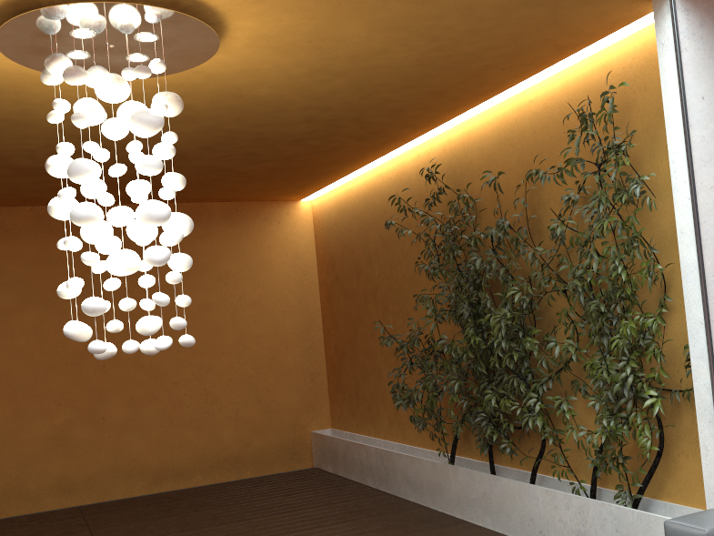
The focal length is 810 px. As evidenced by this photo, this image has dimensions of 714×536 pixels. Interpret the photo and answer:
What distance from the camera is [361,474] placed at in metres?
7.70

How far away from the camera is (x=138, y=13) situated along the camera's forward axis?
11.4ft

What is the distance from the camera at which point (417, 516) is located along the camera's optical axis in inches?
244

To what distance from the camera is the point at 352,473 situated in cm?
791

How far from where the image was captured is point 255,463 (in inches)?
341

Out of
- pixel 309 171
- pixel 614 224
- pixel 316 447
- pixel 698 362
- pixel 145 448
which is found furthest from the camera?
pixel 316 447

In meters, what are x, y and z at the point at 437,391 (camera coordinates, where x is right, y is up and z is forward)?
(0.57, -0.88, 5.74)

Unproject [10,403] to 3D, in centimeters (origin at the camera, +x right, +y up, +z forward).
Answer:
(-336, -131, 777)

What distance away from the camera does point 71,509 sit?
7.72 m

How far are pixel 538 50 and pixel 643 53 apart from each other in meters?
0.57

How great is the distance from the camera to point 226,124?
5.63 metres

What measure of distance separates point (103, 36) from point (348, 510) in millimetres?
4354

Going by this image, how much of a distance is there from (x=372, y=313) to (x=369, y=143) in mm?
1921

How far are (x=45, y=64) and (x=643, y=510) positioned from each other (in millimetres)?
3909

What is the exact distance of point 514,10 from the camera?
402cm

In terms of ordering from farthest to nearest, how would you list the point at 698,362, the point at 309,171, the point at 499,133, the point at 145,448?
the point at 145,448, the point at 309,171, the point at 499,133, the point at 698,362

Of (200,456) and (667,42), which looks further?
(200,456)

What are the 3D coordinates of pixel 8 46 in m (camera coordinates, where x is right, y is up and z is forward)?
(-1.59, 1.01, 3.70)

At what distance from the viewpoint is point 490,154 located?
231 inches

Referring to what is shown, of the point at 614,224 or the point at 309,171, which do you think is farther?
the point at 309,171

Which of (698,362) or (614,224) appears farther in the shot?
(614,224)

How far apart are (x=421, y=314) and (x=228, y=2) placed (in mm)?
3865

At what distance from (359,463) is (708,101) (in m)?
4.93
